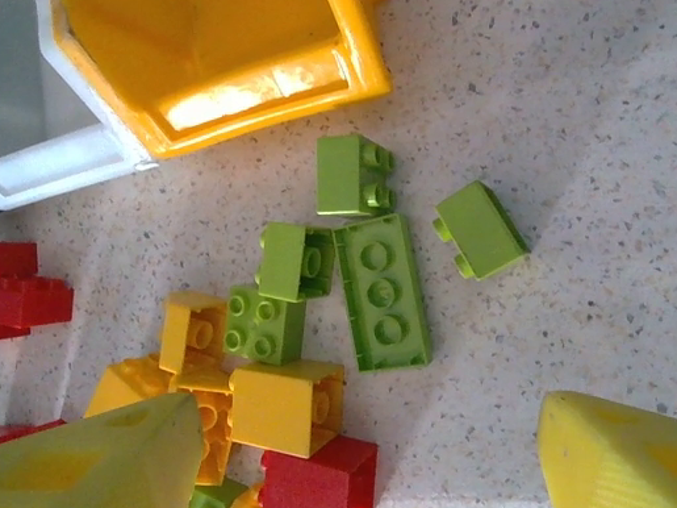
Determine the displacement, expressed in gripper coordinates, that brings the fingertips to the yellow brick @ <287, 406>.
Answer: 3.2 cm left / 8.7 cm down / 8.9 cm forward.
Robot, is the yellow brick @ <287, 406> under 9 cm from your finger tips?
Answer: No.
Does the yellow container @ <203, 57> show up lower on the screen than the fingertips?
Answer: No.
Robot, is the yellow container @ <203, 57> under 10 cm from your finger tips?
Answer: No.
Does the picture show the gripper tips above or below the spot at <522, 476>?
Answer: Above.
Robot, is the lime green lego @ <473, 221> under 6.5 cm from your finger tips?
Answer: No.
